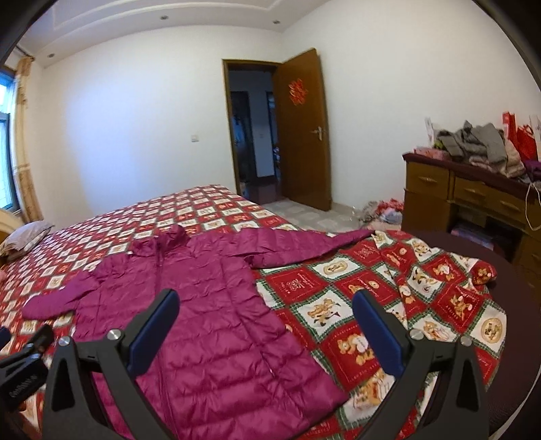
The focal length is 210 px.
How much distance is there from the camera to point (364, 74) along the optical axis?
1444 mm

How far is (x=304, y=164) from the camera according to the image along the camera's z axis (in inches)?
102.41

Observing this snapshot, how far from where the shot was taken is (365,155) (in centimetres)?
181.6

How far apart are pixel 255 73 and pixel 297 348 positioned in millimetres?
3575

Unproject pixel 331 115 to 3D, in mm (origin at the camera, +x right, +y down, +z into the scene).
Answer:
(683, -1173, 2056)

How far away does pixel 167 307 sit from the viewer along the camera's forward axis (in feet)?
0.319

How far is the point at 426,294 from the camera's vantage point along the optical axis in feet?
0.935

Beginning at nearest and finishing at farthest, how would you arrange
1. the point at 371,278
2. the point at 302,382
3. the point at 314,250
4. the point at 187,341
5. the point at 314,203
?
the point at 302,382 < the point at 187,341 < the point at 371,278 < the point at 314,250 < the point at 314,203

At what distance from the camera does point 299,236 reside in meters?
0.566

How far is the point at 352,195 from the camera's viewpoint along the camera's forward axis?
2.141m

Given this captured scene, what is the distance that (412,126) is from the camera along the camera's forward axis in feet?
4.024

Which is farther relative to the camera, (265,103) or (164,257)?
(265,103)

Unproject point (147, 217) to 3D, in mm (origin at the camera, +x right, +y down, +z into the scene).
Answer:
(-635, -18, 949)

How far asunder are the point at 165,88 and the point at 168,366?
2.608 meters

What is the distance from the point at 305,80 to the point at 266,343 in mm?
2611

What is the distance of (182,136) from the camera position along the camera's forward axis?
2.132 metres

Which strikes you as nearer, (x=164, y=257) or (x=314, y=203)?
(x=164, y=257)

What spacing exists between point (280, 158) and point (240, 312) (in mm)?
2924

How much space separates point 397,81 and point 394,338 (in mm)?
1891

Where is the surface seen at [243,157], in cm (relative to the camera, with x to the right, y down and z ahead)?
(-55.1, -128.9, 413.8)

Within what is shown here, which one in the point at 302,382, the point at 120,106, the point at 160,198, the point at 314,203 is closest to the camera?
the point at 302,382

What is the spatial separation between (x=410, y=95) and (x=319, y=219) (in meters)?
1.601

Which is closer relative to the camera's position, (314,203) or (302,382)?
(302,382)
